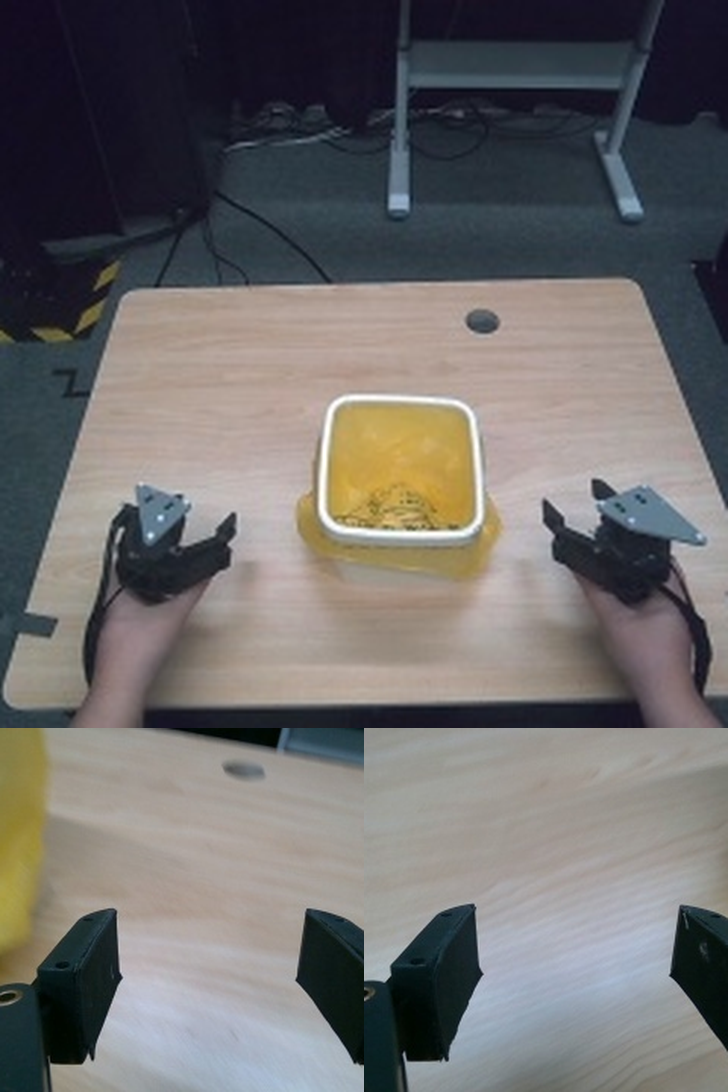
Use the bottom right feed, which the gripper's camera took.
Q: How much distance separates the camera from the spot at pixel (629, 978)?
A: The spot at pixel (629, 978) sits 153 millimeters from the camera.
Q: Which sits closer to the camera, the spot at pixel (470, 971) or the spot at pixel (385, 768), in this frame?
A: In the depth comparison of the spot at pixel (470, 971) and the spot at pixel (385, 768), the closer one is the spot at pixel (470, 971).
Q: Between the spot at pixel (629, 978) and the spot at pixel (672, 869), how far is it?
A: The estimated distance from the spot at pixel (629, 978) to the spot at pixel (672, 869) is 78 millimeters.
